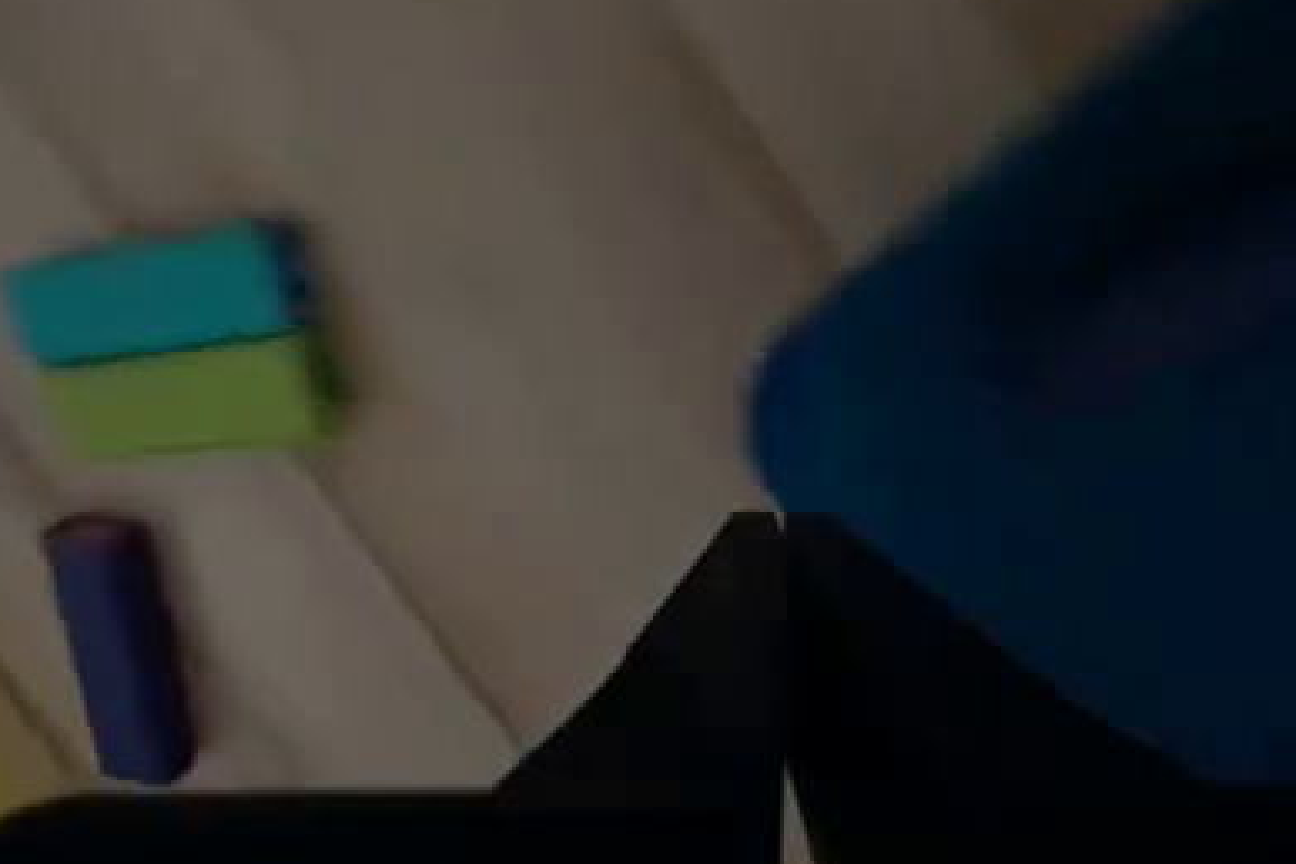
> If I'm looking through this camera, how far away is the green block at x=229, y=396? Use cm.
Its depth is about 24.2 cm.
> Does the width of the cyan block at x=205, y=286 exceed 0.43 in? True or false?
True
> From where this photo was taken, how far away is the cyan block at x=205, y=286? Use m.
I'd estimate 0.236 m.
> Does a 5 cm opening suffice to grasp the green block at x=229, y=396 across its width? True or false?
True
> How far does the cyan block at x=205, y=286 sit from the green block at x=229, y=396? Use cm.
Straight line: 2.5 cm.
